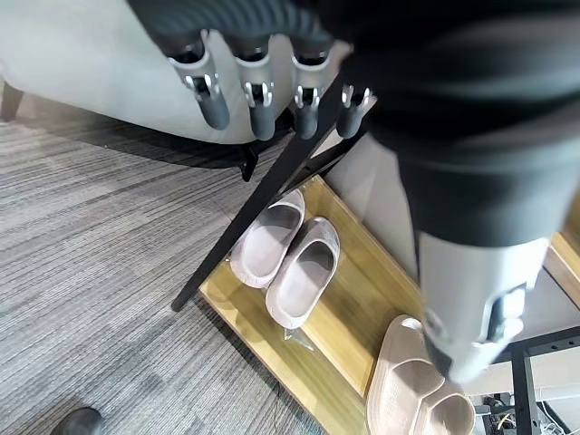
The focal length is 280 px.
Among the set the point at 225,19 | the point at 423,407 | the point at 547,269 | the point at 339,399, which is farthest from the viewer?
the point at 339,399

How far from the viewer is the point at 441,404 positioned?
1.600ft

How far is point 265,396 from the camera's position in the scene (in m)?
0.64

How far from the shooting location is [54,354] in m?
0.48

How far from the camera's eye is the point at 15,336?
46.4 cm

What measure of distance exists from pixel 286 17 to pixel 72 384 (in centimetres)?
62.3

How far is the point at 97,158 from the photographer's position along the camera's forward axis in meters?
0.72

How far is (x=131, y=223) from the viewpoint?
67.3 cm

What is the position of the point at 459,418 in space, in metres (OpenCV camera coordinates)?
(0.268, 0.305, 0.471)

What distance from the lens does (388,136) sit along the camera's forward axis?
0.07 meters

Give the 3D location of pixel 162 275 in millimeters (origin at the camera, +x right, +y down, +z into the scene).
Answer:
(-303, 94, 646)

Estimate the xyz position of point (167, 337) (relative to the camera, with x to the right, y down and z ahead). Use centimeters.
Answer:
(-26.5, 21.4, 58.6)

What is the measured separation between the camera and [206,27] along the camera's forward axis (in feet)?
0.26

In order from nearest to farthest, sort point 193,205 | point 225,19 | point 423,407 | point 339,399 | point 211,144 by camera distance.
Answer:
point 225,19, point 423,407, point 339,399, point 193,205, point 211,144

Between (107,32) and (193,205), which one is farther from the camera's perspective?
(193,205)

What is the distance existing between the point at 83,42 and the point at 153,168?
1.104 ft

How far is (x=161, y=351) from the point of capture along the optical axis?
0.57m

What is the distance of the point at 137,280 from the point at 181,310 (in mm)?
113

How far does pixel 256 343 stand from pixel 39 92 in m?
0.66

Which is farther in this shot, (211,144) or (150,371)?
(211,144)

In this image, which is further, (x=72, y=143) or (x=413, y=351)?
(x=72, y=143)

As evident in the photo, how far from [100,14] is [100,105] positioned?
7.59 inches

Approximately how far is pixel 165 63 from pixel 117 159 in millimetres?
327
